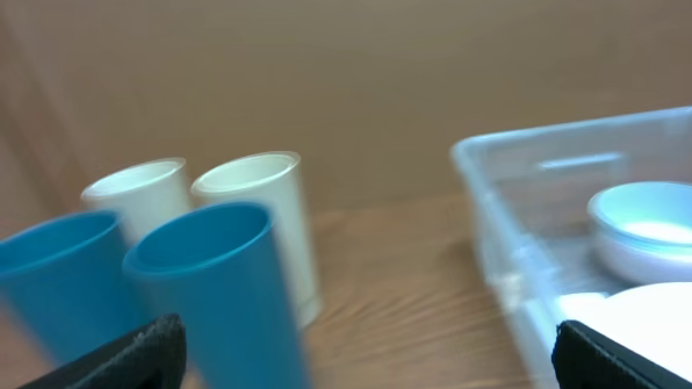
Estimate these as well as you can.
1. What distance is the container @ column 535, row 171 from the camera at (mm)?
~419 mm
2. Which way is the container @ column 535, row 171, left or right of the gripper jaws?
right
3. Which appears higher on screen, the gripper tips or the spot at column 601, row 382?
the gripper tips
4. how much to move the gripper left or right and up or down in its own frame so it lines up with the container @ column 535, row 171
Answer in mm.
182 mm right, then 83 mm down
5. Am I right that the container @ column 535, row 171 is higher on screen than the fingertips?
yes
